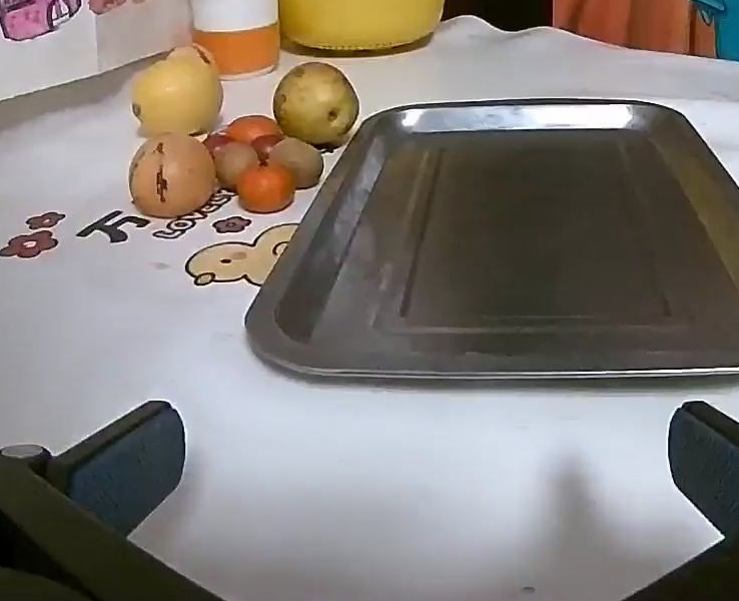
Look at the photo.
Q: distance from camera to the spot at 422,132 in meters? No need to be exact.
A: 0.47
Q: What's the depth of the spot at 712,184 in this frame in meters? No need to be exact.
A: 0.34
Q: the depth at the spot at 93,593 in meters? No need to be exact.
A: 0.06
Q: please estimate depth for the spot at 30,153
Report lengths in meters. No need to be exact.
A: 0.47
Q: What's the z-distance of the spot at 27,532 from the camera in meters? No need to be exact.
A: 0.07
